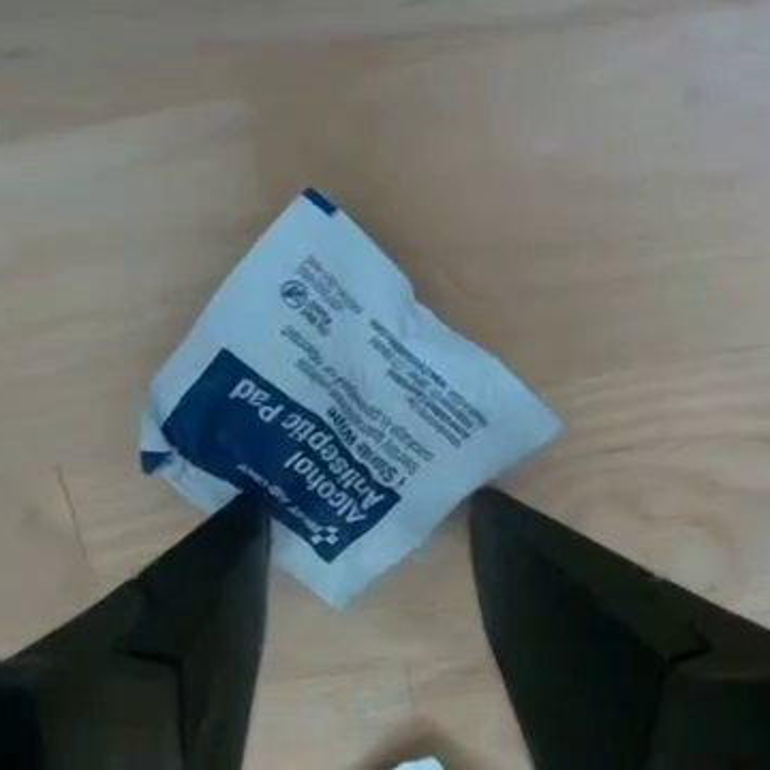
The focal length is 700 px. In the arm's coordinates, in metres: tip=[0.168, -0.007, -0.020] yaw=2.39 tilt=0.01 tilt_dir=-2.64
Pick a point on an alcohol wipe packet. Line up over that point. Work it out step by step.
Alcohol wipe packet: at (330, 405)
Spot straight below the gripper: (364, 512)
Offset right in the picture ≈ -0.006 m
Offset up in the picture ≈ 0.022 m
Picture right, in the arm's axes = (cos(yaw), sin(yaw)) = (cos(2.39), sin(2.39)) = (-0.731, 0.683)
Picture up, in the arm's axes = (-sin(yaw), cos(yaw)) = (-0.683, -0.731)
Move = offset right × picture right + offset up × picture up = -0.006 × (-0.731, 0.683) + 0.022 × (-0.683, -0.731) = (-0.011, -0.020) m
New position = tip + move = (0.168, -0.007) + (-0.011, -0.020) = (0.157, -0.027) m
Distance to move = √((-0.011)² + (-0.020)²) = 0.023 m
Lined up already (within 0.02 m)? 0.023 ≥ 0.02, so no
